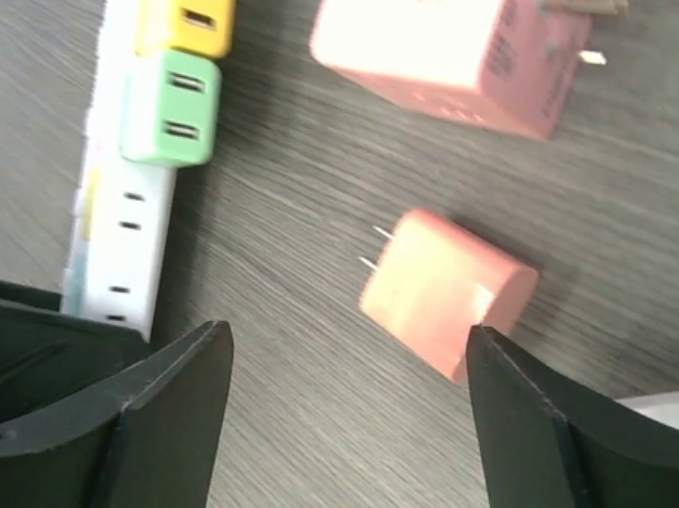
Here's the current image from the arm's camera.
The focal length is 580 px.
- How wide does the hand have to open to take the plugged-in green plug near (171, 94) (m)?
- 0.04 m
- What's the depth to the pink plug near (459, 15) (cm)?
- 15 cm
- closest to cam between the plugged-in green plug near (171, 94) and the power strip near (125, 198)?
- The plugged-in green plug
